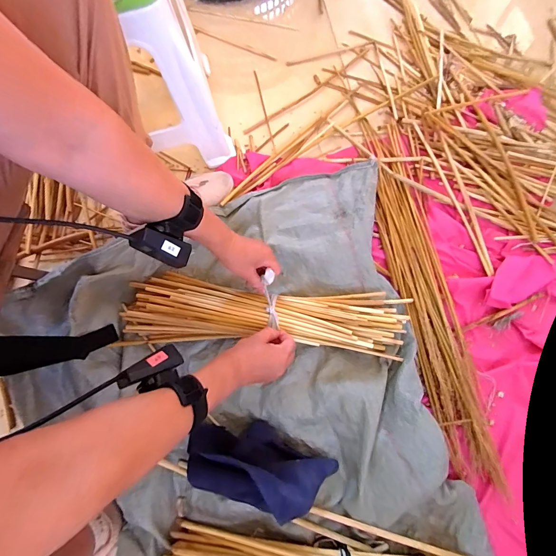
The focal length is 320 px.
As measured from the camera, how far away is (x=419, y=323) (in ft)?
1.871

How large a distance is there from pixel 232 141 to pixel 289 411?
1.868 ft

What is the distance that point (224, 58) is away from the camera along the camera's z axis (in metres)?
0.788

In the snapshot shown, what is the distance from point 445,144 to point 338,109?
0.245 meters

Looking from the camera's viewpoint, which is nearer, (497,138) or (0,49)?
(0,49)

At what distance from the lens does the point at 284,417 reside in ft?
1.754

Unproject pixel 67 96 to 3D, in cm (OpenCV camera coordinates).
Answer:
(-16.0, -13.8, 24.0)

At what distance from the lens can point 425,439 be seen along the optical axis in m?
0.481

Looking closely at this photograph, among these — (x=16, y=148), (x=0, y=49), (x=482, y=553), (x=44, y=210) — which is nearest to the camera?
(x=0, y=49)

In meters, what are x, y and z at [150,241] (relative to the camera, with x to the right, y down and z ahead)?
(-0.147, -0.042, 0.365)

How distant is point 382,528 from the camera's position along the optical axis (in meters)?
0.487

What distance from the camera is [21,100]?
21.5 cm

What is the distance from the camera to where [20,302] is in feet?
1.760

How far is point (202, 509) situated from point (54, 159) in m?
0.530

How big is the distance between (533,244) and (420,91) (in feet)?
1.349

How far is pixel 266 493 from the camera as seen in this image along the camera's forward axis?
1.447ft

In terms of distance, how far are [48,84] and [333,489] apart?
24.53 inches

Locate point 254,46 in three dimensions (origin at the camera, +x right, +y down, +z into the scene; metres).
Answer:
(-0.059, -0.580, 0.792)

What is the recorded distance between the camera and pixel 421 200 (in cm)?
64.6

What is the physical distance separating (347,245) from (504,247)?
0.314m

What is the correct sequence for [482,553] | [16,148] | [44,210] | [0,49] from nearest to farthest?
[0,49] < [16,148] < [482,553] < [44,210]

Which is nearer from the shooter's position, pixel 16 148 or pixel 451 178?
pixel 16 148

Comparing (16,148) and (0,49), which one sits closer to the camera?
(0,49)
